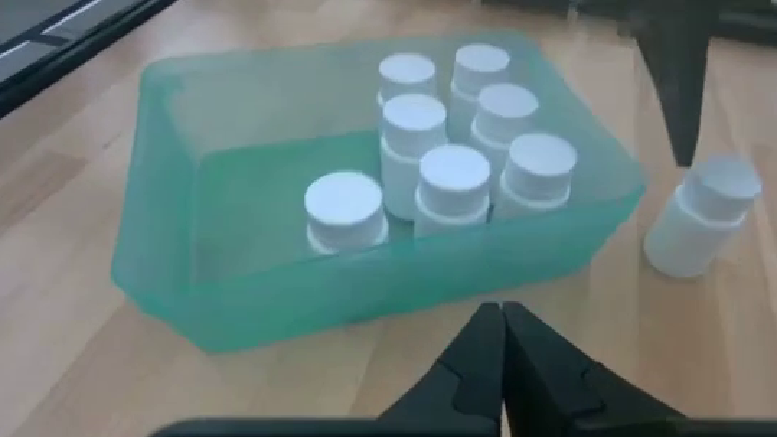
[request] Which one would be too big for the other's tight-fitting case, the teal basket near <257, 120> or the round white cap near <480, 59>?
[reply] the teal basket
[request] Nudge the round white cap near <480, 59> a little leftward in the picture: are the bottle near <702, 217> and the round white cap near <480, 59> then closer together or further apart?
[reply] further apart
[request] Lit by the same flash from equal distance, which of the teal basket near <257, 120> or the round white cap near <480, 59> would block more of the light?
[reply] the teal basket
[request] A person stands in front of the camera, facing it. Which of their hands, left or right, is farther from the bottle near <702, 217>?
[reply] right
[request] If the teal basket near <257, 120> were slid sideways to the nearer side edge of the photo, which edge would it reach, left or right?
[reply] left
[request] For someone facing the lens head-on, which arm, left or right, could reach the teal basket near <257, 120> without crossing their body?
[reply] right
